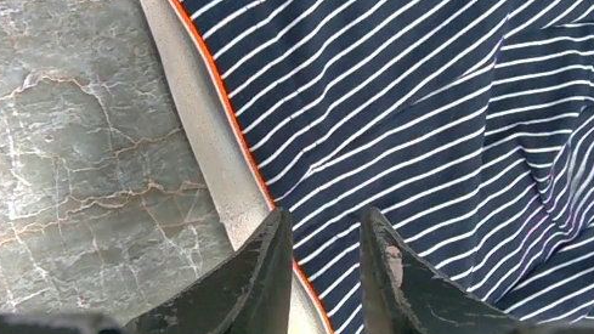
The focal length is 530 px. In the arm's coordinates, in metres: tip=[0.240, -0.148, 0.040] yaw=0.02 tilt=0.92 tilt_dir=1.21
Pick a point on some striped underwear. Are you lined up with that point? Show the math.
Striped underwear: at (428, 56)
Where the gripper would land if lowered straight down: (286, 206)
Error right in the image ≈ 0.055 m
Error up in the image ≈ 0.052 m
Image right, in the arm's axes = (cos(yaw), sin(yaw)) = (cos(0.02), sin(0.02)) = (1.000, 0.020)
Image up, in the arm's axes = (-sin(yaw), cos(yaw)) = (-0.020, 1.000)
Move = error right × image right + error up × image up = 0.055 × (1.000, 0.020) + 0.052 × (-0.020, 1.000) = (0.054, 0.053) m
Goal = tip + move = (0.240, -0.148) + (0.054, 0.053) = (0.294, -0.095) m
Distance to move = √(0.054² + 0.053²) = 0.076 m
Lined up (within 0.02 m)? 0.076 ≥ 0.02, so no
